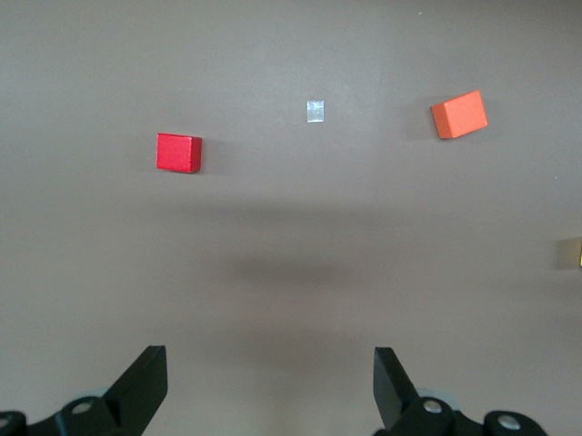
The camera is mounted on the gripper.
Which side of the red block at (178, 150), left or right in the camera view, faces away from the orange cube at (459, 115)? left
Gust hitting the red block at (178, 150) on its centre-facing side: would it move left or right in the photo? left
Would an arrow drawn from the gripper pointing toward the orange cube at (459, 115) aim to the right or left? right
